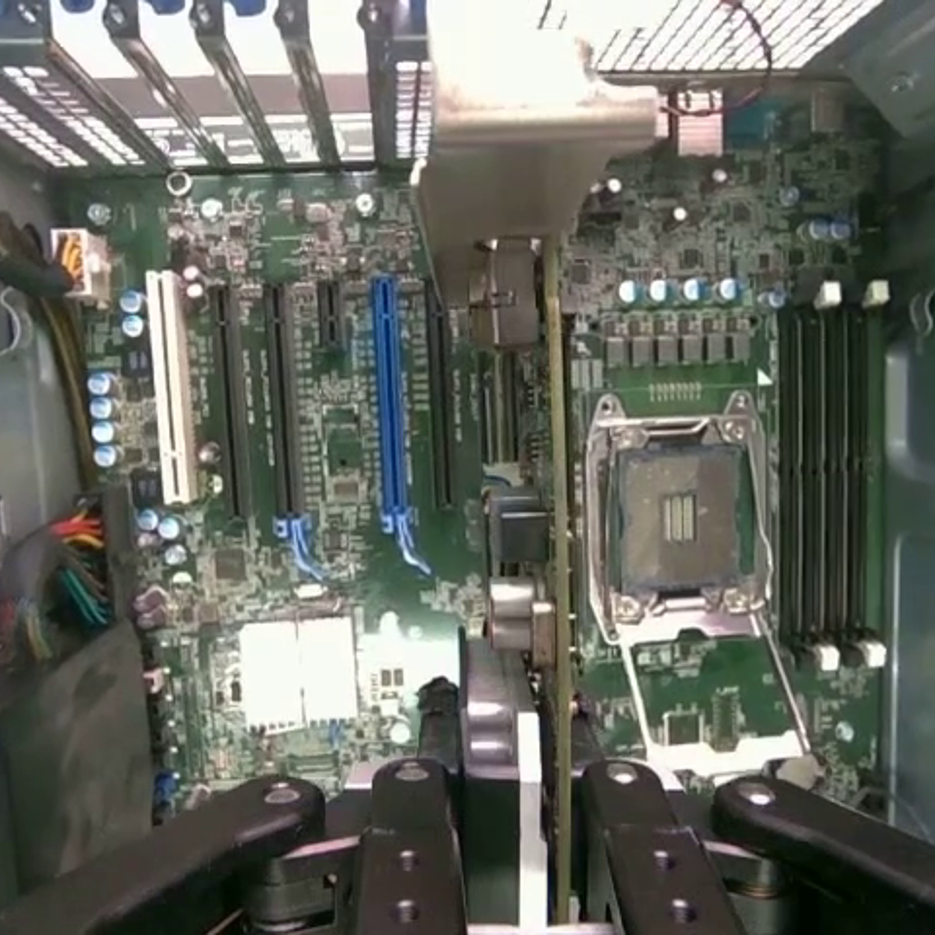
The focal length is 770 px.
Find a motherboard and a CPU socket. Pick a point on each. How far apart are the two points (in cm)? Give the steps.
Motherboard: pixel (306, 427), depth ≈ 30.2 cm
CPU socket: pixel (674, 505), depth ≈ 31.6 cm
Offset across the image ≈ 15.2 cm
Depth offset = 31.6 - 30.2 = 1.4 cm
Total distance = √(offset across the image² + depth offset²) = √(15.2² + 1.4²) = 15.3 cm
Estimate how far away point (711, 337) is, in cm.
30.6
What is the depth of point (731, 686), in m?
0.327
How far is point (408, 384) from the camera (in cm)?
30.3
